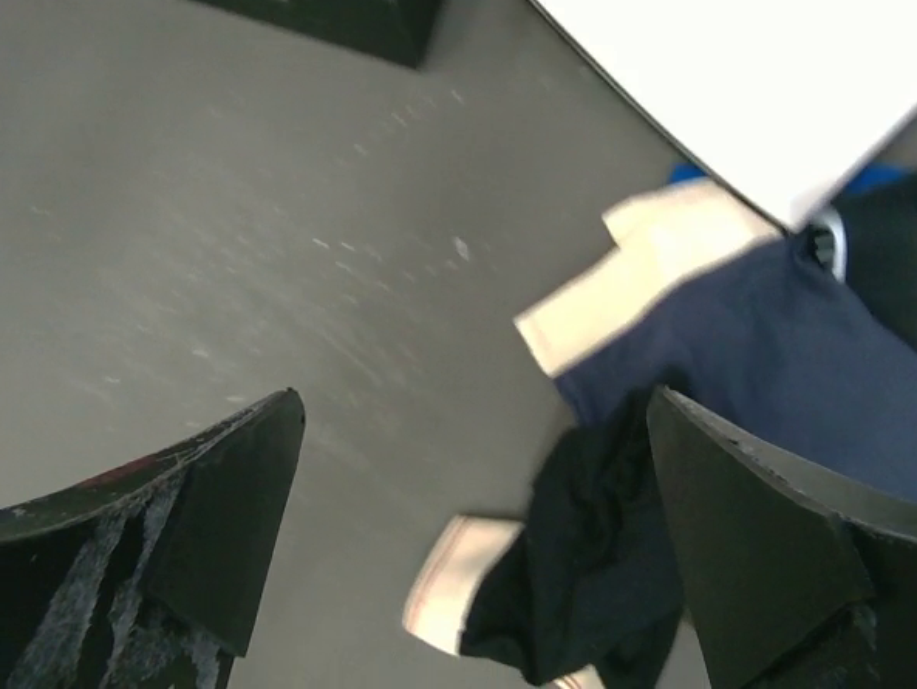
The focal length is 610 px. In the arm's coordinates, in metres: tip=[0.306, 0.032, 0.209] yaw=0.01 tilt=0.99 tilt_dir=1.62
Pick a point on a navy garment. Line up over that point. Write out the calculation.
Navy garment: pixel (763, 339)
Spot straight below the gripper: (501, 397)
Error right in the picture ≈ 0.126 m
Error up in the picture ≈ 0.029 m
Picture right, in the arm's axes = (cos(yaw), sin(yaw)) = (cos(0.01), sin(0.01)) = (1.000, 0.010)
Picture up, in the arm's axes = (-sin(yaw), cos(yaw)) = (-0.010, 1.000)
Move = error right * picture right + error up * picture up = 0.126 * (1.000, 0.010) + 0.029 * (-0.010, 1.000) = (0.126, 0.030) m
New position = tip + move = (0.306, 0.032) + (0.126, 0.030) = (0.432, 0.062) m
Distance to move = sqrt(0.126^2 + 0.030^2) = 0.130 m
Lined up before the move (within 0.02 m)? 0.130 >= 0.02, so no
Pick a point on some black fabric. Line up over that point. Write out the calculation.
Black fabric: pixel (585, 592)
Spot straight below the gripper: (501, 397)
Error right in the picture ≈ 0.038 m
Error up in the picture ≈ -0.079 m
Picture right, in the arm's axes = (cos(yaw), sin(yaw)) = (cos(0.01), sin(0.01)) = (1.000, 0.010)
Picture up, in the arm's axes = (-sin(yaw), cos(yaw)) = (-0.010, 1.000)
Move = error right * picture right + error up * picture up = 0.038 * (1.000, 0.010) + (-0.079) * (-0.010, 1.000) = (0.039, -0.079) m
New position = tip + move = (0.306, 0.032) + (0.039, -0.079) = (0.345, -0.047) m
Distance to move = sqrt(0.039^2 + (-0.079)^2) = 0.088 m
Lined up before the move (within 0.02 m)? 0.088 >= 0.02, so no
